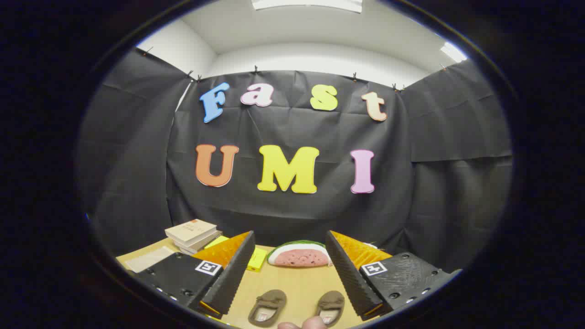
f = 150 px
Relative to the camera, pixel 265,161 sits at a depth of 85.9 centimeters.
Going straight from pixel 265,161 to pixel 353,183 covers 55.1 centimeters.
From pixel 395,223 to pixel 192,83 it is 210.8 centimeters.
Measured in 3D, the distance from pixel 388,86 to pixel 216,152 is 151.8 centimeters.
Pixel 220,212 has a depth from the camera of 81.0 centimeters.
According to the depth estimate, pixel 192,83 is 84.1 centimeters from the camera.
